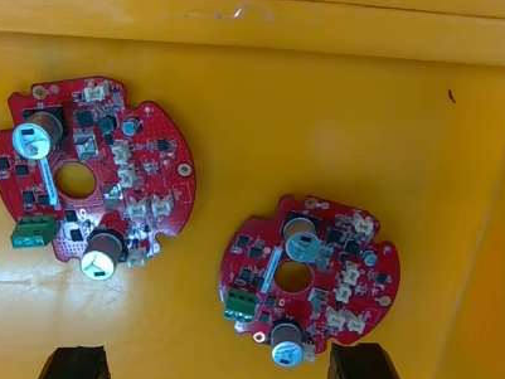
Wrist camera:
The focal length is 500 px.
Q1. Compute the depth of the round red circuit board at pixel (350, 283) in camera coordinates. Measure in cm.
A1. 24.9 cm

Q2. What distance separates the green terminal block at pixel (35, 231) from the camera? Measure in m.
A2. 0.220 m

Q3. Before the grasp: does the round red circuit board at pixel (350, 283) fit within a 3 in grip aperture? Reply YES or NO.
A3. NO

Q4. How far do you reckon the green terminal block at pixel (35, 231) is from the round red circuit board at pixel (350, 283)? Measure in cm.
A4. 15.4 cm

